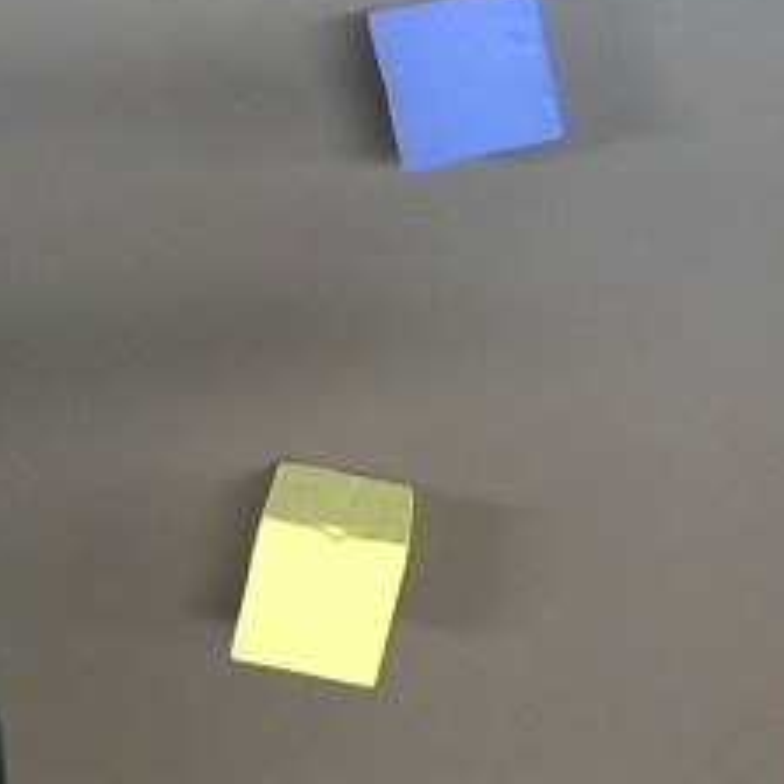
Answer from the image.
A gripper sweeps horizontally across the image from the right edge to the left edge. Which does it pass first, the purple block @ column 467, row 71 or the yellow block @ column 334, row 526?
[A] the yellow block [B] the purple block
[B]

Numbering the items starting from the image's right edge, which gets number 1, the yellow block @ column 334, row 526 or the purple block @ column 467, row 71?
[A] the yellow block [B] the purple block
[B]

Turn the image a quarter turn anticlockwise: which of the purple block @ column 467, row 71 or the yellow block @ column 334, row 526 is then nearer the left-hand edge?
[A] the yellow block [B] the purple block
[B]

